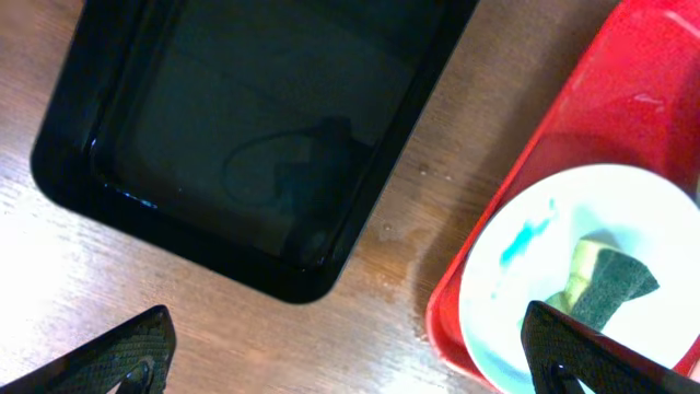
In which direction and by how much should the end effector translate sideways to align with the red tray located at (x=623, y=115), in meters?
Right: 0.196 meters.
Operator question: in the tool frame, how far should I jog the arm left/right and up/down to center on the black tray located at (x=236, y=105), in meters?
Left: 0.075 meters, up: 0.024 meters.
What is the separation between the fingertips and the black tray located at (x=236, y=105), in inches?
About 7.3 inches.
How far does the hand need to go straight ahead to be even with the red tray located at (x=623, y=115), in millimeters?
About 182 millimeters.
